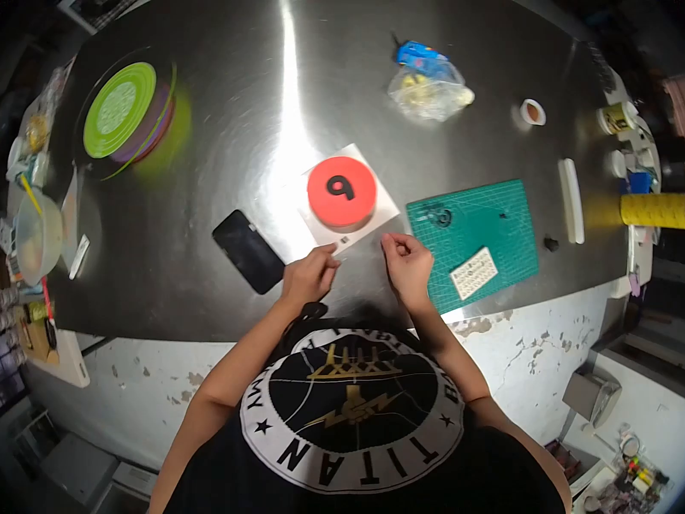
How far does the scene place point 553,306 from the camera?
141.8 centimetres

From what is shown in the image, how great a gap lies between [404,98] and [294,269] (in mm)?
382

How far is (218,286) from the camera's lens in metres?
0.429

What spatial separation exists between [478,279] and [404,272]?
0.666ft

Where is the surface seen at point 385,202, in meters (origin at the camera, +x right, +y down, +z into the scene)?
(0.076, -0.097, 0.455)

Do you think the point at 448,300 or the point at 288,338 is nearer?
the point at 288,338

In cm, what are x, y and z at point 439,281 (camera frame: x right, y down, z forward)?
(18.5, 4.7, 47.4)

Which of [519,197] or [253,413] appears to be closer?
[253,413]

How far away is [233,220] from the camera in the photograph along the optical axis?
433 mm

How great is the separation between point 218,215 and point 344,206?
23.1cm

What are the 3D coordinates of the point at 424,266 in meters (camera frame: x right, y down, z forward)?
(0.125, 0.013, 0.386)

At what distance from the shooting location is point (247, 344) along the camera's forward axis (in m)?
0.361

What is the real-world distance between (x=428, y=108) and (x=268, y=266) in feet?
1.361

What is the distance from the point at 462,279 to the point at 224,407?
459 millimetres

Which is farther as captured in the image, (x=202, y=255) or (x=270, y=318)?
(x=202, y=255)

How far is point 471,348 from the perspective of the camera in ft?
4.584

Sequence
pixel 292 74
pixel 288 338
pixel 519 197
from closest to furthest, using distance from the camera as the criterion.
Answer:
pixel 288 338, pixel 519 197, pixel 292 74

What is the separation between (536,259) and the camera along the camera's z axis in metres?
0.492

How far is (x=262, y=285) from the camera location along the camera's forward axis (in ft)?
1.429

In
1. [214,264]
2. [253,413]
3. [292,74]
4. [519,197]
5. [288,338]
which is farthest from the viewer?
[292,74]

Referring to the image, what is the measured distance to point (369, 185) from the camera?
0.397 meters

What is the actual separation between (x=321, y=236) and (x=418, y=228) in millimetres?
176

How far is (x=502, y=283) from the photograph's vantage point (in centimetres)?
49.0
